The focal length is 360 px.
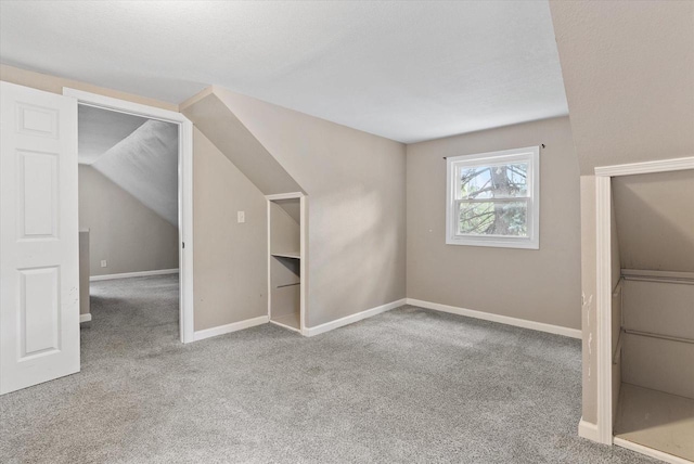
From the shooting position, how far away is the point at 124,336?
348 centimetres

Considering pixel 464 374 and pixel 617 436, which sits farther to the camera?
pixel 464 374

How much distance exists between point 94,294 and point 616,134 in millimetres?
6496

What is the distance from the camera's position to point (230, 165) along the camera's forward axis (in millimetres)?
3547

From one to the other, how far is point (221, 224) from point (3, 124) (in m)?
1.67

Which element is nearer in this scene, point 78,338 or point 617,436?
point 617,436

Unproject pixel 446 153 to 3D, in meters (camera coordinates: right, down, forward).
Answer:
(1.19, -0.95, 4.32)

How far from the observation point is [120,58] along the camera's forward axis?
228cm

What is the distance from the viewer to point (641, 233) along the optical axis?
2061mm

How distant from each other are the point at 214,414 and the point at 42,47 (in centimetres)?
240

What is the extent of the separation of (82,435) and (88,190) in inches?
247

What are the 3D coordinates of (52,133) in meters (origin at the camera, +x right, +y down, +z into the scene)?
(-2.04, -0.68, 2.49)

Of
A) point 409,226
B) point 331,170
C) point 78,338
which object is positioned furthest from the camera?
point 409,226

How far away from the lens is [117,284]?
6.32 m

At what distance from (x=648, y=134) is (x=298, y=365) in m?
2.52

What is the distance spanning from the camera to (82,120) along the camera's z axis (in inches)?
156

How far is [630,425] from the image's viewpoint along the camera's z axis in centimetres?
194

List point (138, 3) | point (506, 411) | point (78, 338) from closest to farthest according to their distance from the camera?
point (138, 3), point (506, 411), point (78, 338)

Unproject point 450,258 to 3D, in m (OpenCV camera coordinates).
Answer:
(1.25, 0.32, 4.33)

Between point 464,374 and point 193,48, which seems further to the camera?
point 464,374

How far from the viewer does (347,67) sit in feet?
7.93

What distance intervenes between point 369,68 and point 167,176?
15.6 ft

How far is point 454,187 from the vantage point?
427cm
